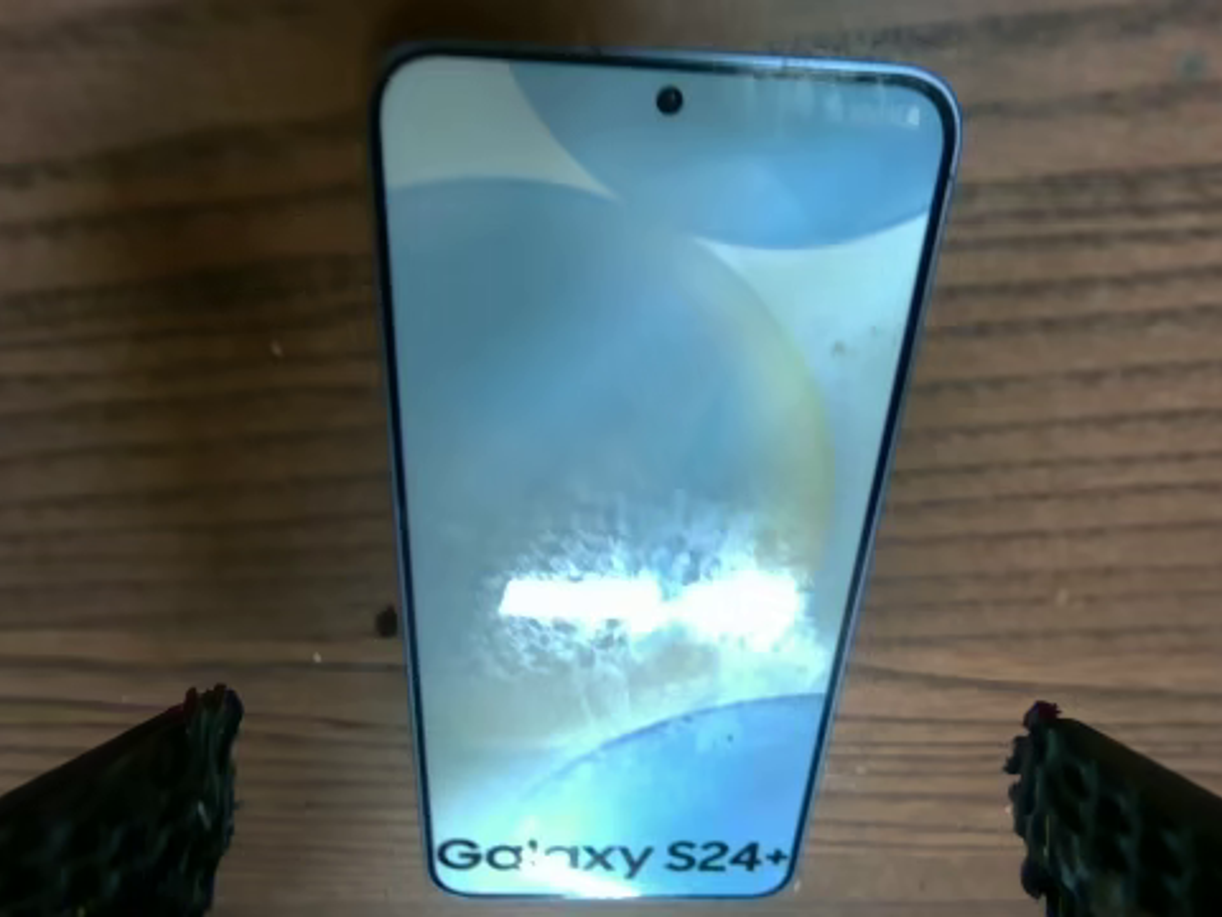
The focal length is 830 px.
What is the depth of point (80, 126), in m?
0.107
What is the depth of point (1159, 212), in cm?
12.0
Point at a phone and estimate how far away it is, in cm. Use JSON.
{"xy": [632, 831], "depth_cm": 15.9}
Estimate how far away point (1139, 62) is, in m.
0.110
